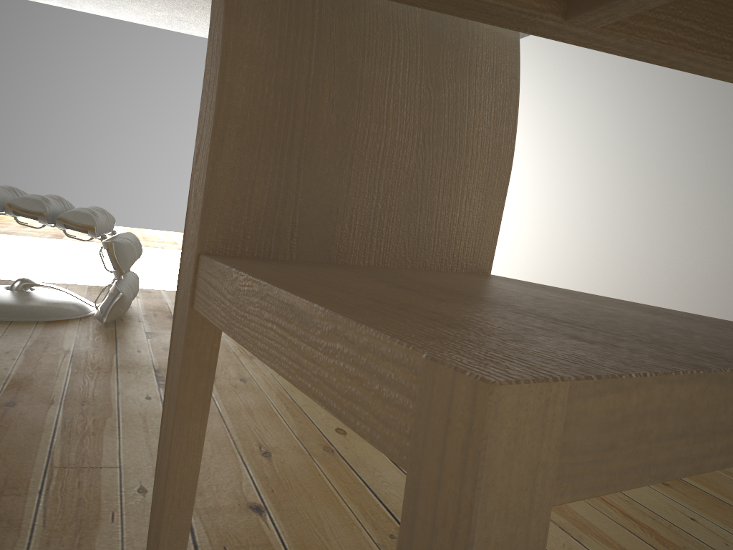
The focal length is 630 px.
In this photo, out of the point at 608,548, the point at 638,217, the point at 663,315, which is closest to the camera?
the point at 663,315

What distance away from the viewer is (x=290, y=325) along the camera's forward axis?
0.37m

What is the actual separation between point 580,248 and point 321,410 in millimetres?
4235

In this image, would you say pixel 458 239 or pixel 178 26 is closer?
pixel 458 239

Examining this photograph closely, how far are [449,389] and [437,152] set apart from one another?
0.47m

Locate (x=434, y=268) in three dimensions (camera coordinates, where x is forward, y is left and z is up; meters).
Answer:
(0.70, -0.07, -0.01)

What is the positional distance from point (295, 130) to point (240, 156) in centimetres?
6

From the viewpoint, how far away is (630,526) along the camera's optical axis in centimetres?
112

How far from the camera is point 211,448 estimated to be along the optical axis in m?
1.24

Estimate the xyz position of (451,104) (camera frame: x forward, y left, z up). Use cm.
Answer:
(67, -9, 16)

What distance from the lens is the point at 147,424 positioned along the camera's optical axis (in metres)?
1.33

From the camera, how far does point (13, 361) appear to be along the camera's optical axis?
166 cm

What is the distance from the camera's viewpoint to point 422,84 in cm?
65

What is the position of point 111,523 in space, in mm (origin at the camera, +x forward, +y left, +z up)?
(923, 371, -389)

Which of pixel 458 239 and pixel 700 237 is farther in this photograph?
pixel 700 237

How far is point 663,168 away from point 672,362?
4.78 metres

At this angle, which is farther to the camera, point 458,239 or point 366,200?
point 458,239

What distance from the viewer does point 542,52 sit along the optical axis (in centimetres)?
605

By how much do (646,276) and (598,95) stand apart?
1626 mm

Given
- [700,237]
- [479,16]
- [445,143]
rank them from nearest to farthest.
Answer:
[479,16]
[445,143]
[700,237]

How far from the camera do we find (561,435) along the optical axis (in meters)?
0.23

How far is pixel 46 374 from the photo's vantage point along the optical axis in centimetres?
159

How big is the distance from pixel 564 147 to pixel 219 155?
5.49m
